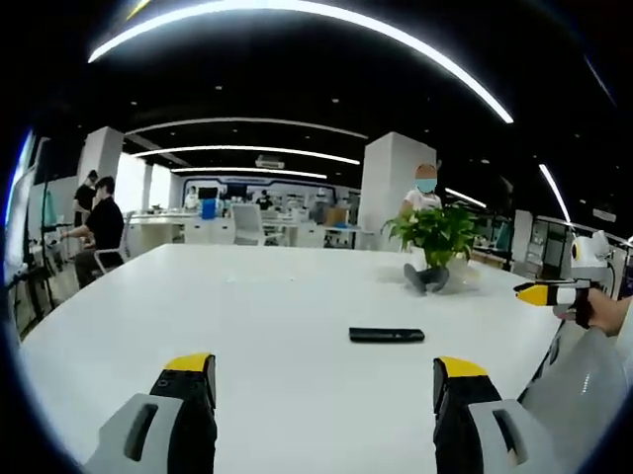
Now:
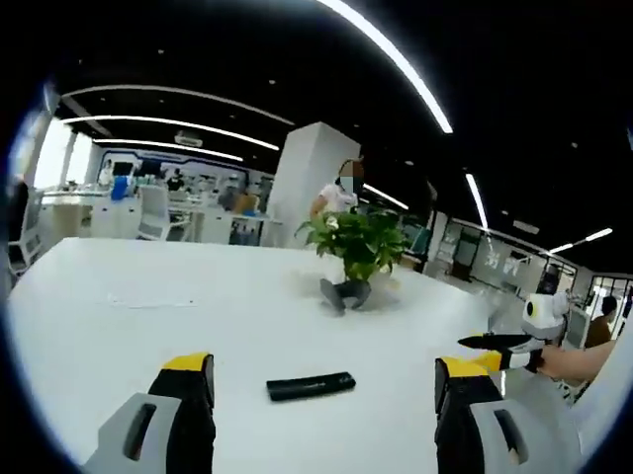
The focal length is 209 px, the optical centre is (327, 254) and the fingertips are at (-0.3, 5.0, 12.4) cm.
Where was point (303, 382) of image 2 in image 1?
[380, 331]
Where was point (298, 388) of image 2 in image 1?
[374, 335]
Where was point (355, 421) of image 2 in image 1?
[419, 365]
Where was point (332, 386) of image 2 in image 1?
[405, 337]
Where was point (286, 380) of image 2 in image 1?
[365, 329]
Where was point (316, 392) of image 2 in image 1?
[389, 340]
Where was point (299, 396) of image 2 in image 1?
[375, 341]
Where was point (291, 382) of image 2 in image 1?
[369, 330]
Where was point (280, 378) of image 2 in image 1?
[360, 327]
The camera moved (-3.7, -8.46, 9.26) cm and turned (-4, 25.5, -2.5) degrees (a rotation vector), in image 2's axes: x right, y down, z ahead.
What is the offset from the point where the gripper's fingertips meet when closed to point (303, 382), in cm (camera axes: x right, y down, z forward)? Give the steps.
Same point in image 1: (380, 331)
Lens distortion: too large to triangulate
Depth ~ 28.5 cm
Right of the camera ~ -3.8 cm
Down from the camera ~ 20.2 cm
Offset = (right, down, depth) - fingertips = (-3.8, 20.2, 28.5) - (-0.3, 5.0, 12.4) = (-3.5, 15.2, 16.1) cm
Would the fingertips close on that exact spot? no
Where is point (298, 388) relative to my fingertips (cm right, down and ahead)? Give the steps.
Same point in image 1: (374, 335)
Lens distortion: too large to triangulate
Depth ~ 26.9 cm
Right of the camera ~ -4.5 cm
Down from the camera ~ 20.4 cm
Offset = (right, down, depth) - fingertips = (-4.5, 20.4, 26.9) - (-0.3, 5.0, 12.4) = (-4.2, 15.4, 14.5) cm
Would the fingertips close on that exact spot? no
